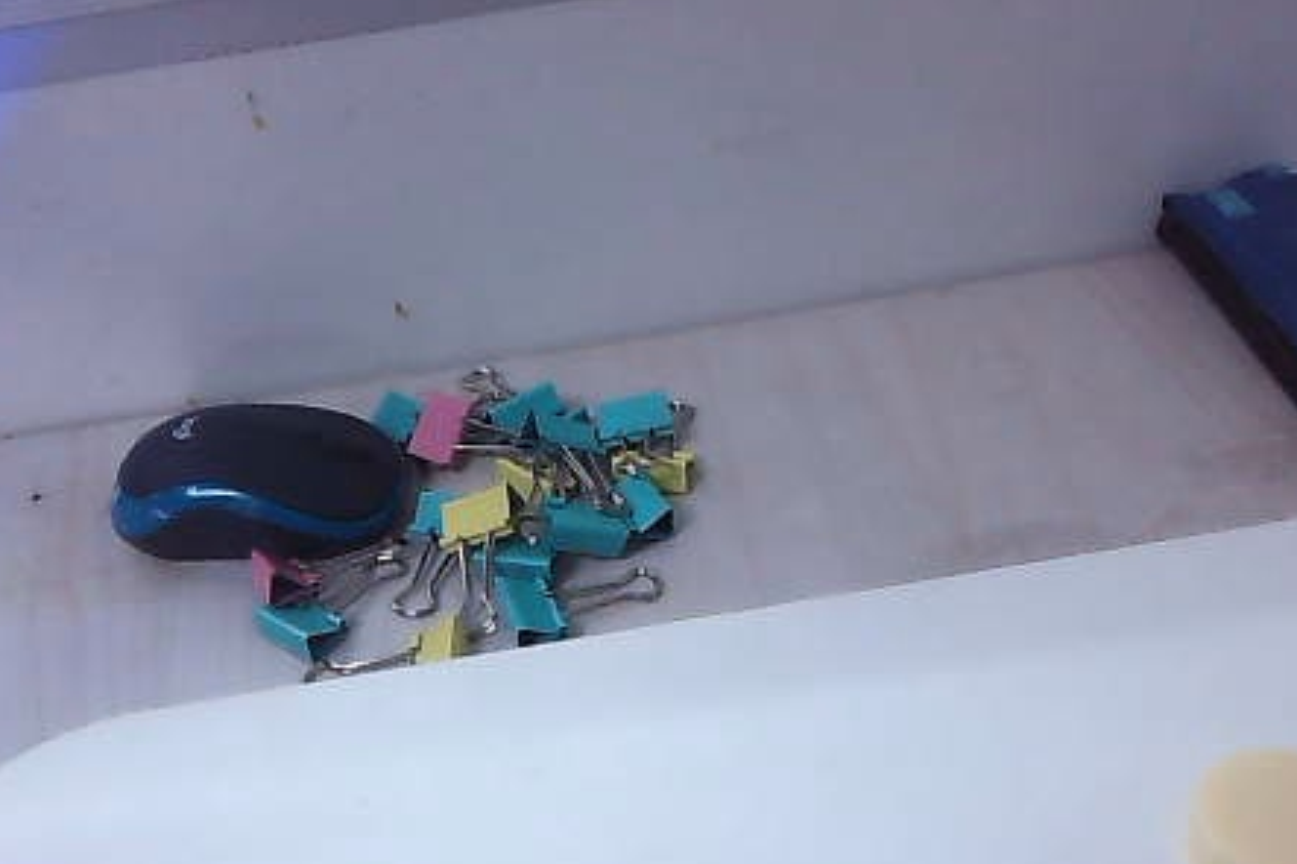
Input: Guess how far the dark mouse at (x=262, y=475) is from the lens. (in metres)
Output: 0.426 m
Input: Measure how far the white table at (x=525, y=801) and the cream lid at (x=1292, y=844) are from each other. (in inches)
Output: 5.7 in
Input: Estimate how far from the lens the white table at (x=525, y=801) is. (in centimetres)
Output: 28.0 cm
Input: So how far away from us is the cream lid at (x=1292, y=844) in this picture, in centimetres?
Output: 23.6 cm
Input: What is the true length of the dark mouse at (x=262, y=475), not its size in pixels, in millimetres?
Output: 99 mm
